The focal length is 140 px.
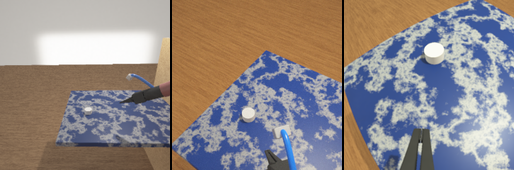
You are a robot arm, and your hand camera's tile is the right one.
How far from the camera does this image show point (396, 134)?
29.6 centimetres

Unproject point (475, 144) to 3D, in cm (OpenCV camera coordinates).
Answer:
(9.7, 12.5, 26.8)

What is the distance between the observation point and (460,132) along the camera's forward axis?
11.20 inches

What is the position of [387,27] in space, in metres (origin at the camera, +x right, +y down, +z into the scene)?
(-0.521, -0.726, 1.629)

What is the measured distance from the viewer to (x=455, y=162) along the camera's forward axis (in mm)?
255

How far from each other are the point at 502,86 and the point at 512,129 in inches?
4.34

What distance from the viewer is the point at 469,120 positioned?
29.4 cm

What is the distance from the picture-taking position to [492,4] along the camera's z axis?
67.35 inches

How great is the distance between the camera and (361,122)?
31.7 cm

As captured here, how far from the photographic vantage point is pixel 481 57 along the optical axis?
1.222ft

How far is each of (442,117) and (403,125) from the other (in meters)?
0.09

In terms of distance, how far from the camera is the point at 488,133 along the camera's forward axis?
0.27 m

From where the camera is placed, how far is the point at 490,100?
12.22 inches

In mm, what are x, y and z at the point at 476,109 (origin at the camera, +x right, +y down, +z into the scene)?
(107, 55, 305)
